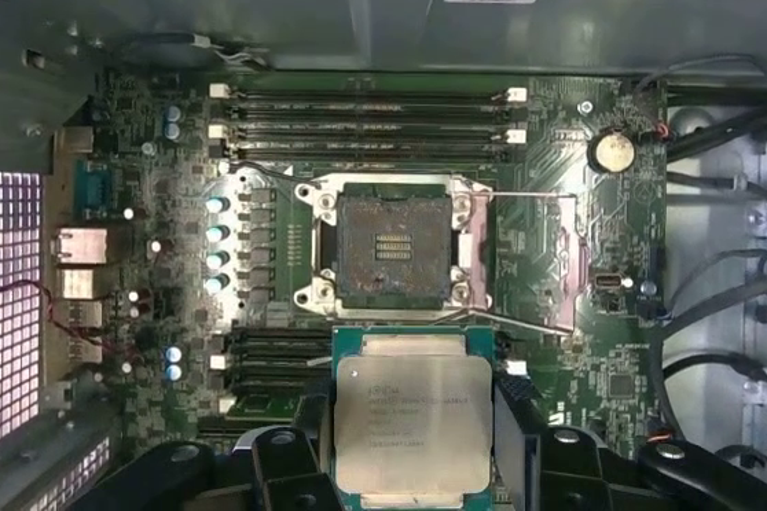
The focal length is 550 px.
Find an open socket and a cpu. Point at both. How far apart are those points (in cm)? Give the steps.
Open socket: pixel (389, 250), depth ≈ 28.3 cm
Cpu: pixel (413, 421), depth ≈ 14.9 cm
Offset in the image plane ≈ 3.2 cm
Depth offset = 28.3 − 14.9 = 13.4 cm
Total distance = √(offset in the image plane² + depth offset²) = √(3.2² + 13.4²) = 13.8 cm
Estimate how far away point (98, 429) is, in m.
0.267
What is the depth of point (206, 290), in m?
0.287
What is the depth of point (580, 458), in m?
0.105
